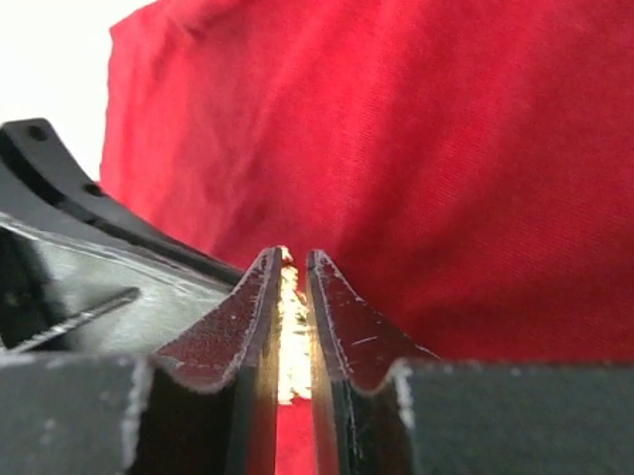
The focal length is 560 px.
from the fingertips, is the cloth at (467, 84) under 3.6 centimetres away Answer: No.
